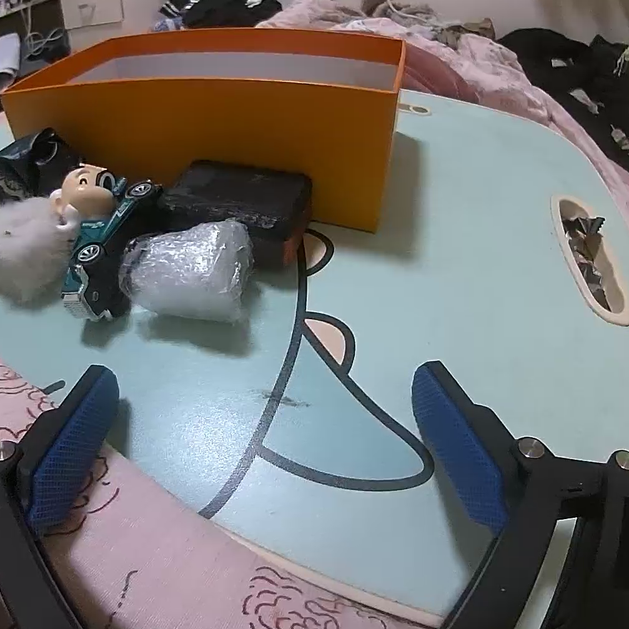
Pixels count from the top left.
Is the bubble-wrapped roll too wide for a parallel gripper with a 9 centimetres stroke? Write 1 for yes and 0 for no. 0
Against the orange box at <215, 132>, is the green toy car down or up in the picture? down
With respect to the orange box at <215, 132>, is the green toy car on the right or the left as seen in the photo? left
